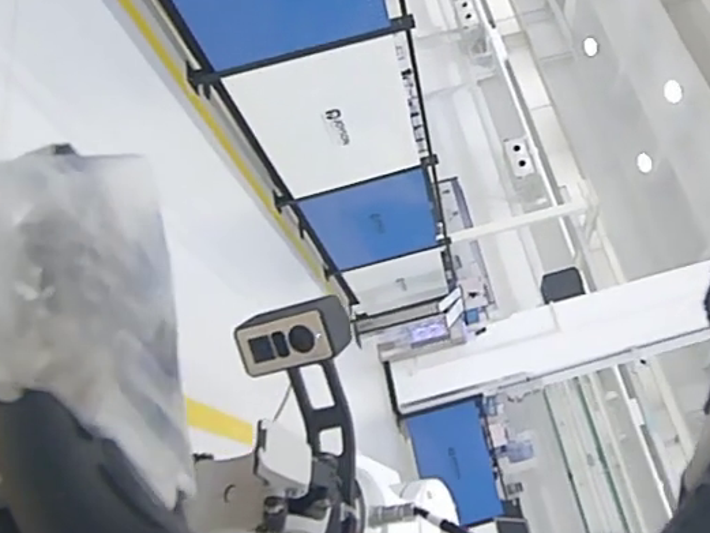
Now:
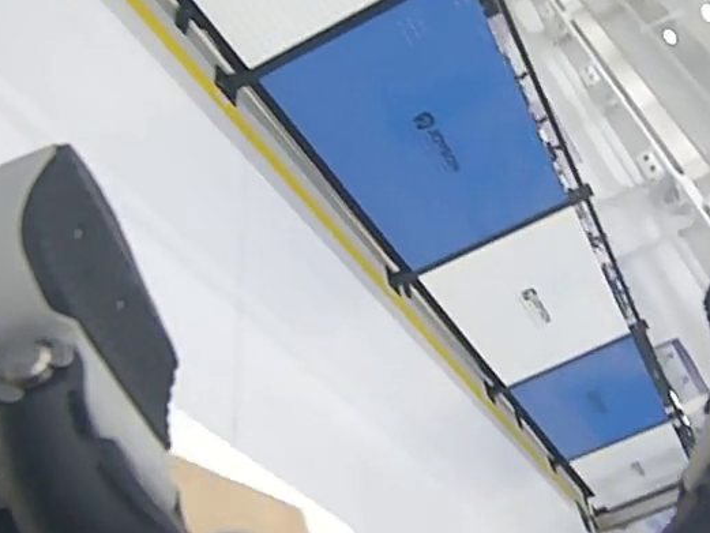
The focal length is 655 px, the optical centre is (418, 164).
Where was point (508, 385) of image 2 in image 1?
[297, 197]
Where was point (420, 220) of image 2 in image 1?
[229, 17]
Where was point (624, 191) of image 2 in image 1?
[438, 33]
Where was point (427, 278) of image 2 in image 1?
[229, 81]
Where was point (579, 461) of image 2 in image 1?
[351, 273]
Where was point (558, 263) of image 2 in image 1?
[366, 89]
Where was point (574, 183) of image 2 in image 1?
[398, 12]
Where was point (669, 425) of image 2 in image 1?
[437, 251]
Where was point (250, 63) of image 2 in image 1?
out of view
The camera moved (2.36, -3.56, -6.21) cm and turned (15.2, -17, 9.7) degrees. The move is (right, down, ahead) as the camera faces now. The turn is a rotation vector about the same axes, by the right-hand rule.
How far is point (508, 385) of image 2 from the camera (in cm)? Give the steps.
In image 1: (297, 197)
Lens distortion: small
Corrected for the turn = (297, 197) rotated by (-15.2, 17, -9.7) degrees = (515, 382)
Shift in x = 515 - 508 = 7 px, too small to triangulate
Depth by eye: about 416.0 cm
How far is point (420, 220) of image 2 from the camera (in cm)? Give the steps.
In image 1: (229, 17)
Lens distortion: small
Corrected for the turn = (229, 17) rotated by (-15.2, 17, -9.7) degrees = (424, 212)
Shift in y = 212 - 220 = -8 px, too small to triangulate
Depth by eye: about 322.3 cm
